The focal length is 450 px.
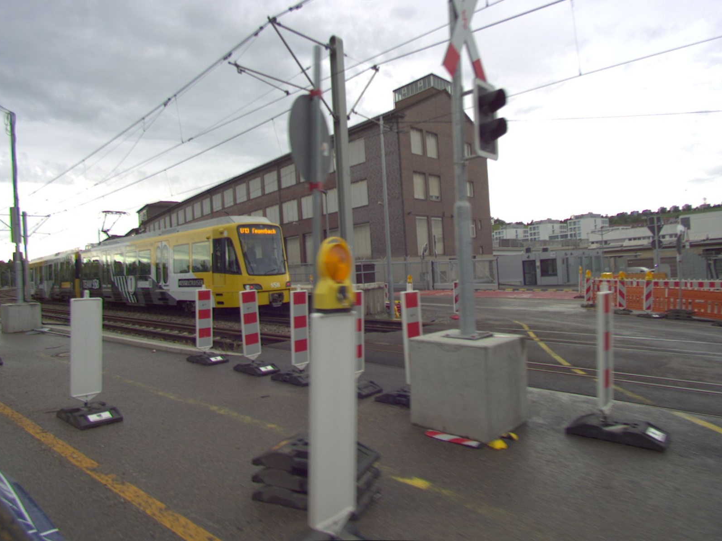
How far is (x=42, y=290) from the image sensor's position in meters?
38.3

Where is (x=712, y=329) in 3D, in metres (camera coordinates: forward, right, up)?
(10.54, 8.36, -1.37)

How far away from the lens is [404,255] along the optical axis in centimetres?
4308

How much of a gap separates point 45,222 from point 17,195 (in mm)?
29100

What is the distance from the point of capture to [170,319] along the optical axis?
18.4m

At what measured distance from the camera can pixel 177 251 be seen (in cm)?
1934

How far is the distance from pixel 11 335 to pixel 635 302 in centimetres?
2172

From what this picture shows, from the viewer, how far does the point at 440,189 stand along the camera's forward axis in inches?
1871

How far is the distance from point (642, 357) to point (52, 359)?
10.7 meters

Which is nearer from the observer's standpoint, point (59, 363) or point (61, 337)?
point (59, 363)

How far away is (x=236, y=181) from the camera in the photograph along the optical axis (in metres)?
66.0

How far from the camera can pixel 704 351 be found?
7523 millimetres

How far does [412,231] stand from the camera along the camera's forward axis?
4374cm

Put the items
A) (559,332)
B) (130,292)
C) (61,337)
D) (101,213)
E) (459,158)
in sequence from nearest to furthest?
1. (459,158)
2. (559,332)
3. (61,337)
4. (130,292)
5. (101,213)

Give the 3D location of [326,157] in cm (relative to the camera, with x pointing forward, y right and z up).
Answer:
(292, -22, 71)

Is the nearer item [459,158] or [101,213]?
[459,158]

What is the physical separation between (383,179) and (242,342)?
9.39m

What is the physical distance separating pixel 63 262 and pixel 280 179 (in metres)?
30.2

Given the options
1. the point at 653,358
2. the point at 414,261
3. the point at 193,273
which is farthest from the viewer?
the point at 414,261

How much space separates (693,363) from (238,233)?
1365 centimetres

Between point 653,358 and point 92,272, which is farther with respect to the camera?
point 92,272

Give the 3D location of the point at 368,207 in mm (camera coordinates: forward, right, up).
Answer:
(46266, 828, 6310)

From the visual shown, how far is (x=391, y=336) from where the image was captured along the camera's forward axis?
403 inches
